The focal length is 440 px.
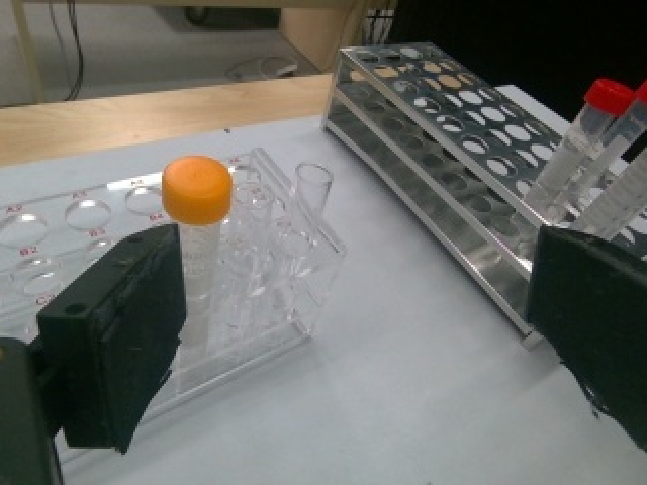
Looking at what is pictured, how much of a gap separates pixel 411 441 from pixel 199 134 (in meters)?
0.266

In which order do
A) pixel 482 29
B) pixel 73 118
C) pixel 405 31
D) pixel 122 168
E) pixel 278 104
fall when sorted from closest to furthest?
pixel 122 168 < pixel 73 118 < pixel 278 104 < pixel 482 29 < pixel 405 31

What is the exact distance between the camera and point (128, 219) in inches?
7.12

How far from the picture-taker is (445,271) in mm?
306

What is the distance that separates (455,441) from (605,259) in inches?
6.86

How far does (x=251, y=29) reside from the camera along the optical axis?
2.218 m

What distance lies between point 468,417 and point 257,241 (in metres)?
0.147

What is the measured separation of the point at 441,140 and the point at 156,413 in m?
0.227

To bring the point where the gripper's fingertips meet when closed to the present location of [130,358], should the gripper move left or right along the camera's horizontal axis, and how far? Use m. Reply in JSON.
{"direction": "left", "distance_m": 0.038}

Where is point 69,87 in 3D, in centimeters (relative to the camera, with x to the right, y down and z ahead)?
(-88.8, -54.1, 150.0)

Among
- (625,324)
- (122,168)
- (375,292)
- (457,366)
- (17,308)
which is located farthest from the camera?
(122,168)

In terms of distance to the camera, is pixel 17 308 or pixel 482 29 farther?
pixel 482 29

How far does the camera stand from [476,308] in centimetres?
28.9

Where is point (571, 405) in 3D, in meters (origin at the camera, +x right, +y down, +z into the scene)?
(0.142, 0.093, 0.254)

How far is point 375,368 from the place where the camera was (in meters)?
0.241

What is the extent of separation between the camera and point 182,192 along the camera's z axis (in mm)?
125

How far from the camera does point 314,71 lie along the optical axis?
2016 millimetres

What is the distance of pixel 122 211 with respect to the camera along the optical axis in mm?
183

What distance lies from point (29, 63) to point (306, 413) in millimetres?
1561

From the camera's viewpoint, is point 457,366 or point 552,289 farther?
point 457,366

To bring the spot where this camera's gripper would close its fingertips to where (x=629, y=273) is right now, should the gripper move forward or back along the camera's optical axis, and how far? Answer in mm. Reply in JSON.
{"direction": "back", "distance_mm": 38}

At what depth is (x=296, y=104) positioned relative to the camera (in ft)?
1.490

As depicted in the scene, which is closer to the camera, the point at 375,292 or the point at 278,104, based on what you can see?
the point at 375,292

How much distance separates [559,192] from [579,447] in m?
0.141

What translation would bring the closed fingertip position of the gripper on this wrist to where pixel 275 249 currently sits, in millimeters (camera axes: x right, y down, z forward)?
(-27, 1, 76)

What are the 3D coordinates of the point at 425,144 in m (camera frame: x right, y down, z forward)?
(0.072, -0.070, 0.314)

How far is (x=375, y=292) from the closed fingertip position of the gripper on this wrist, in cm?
17.1
